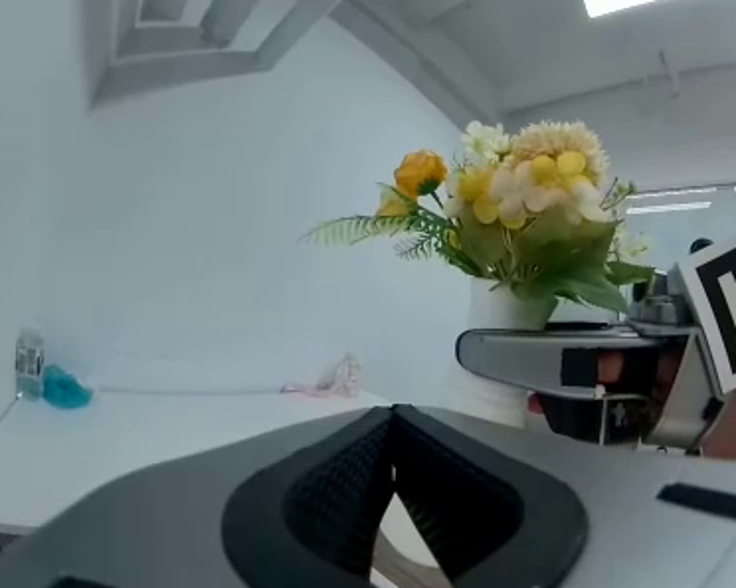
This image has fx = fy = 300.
Find any flowers. Give the pixel, then the depth in inches. If it isn't there, say 'missing'. (x=529, y=200), 6.0 inches
